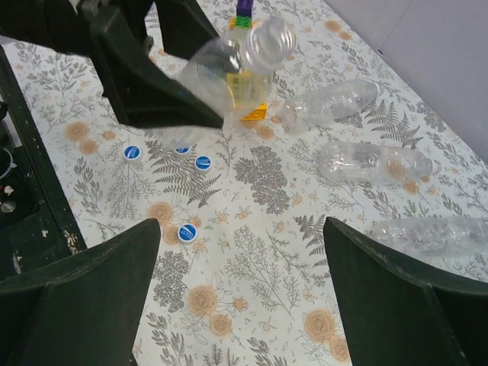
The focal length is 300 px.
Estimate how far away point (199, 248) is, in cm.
45.4
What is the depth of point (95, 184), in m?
0.478
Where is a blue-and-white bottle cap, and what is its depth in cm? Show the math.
Position in the image: (187, 232)
Opposite edges: (187, 223), (187, 243)
Size in the image = 243 - 223 = 20 px
Real size ≈ 2.9 cm
Depth = focal length * real size / size in the image = 300 * 2.9 / 20 = 43.5 cm
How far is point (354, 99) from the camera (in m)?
0.588
